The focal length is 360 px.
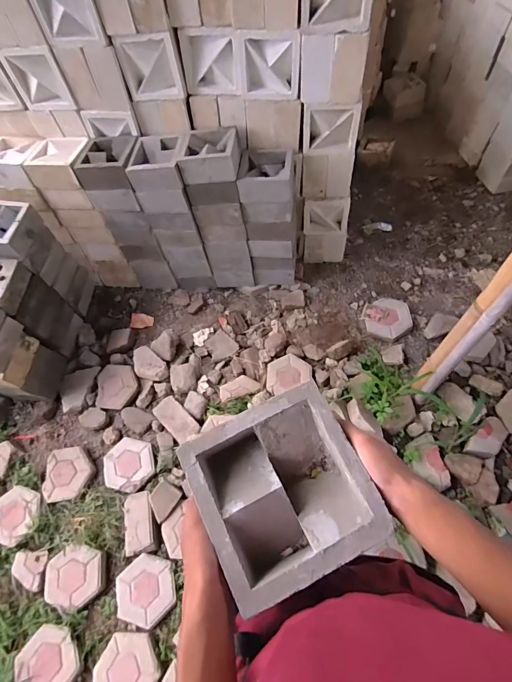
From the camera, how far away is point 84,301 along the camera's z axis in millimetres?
1912

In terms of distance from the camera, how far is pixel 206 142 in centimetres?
137.0

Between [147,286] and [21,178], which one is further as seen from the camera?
[147,286]

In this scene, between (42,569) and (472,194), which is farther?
(472,194)

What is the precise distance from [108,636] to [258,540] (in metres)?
1.207

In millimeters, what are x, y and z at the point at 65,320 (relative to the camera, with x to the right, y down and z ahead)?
(-876, -95, 1669)

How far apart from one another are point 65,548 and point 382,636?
57.13 inches

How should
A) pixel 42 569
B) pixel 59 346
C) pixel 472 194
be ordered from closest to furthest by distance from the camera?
pixel 42 569 < pixel 59 346 < pixel 472 194

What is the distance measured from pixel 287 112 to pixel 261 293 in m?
0.828

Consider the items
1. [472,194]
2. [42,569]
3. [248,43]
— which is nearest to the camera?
[248,43]

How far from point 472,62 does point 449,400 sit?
1.934 m

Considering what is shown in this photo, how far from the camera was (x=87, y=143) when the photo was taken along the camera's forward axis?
142.8 cm

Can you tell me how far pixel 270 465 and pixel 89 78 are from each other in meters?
1.505

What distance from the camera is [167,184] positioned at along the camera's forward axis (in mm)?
1391

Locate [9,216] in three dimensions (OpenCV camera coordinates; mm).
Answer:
(-969, -492, 1429)

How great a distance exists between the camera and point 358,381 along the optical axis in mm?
1566

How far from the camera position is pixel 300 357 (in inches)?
65.02

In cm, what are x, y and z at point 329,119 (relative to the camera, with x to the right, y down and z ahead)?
(27.1, -81.3, 133.4)

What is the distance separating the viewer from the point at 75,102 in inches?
53.85

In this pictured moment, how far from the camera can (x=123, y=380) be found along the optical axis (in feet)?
5.335

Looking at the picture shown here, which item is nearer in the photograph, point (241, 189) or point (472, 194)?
point (241, 189)

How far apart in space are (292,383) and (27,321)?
1.134 metres

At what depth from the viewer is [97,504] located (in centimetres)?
142.1
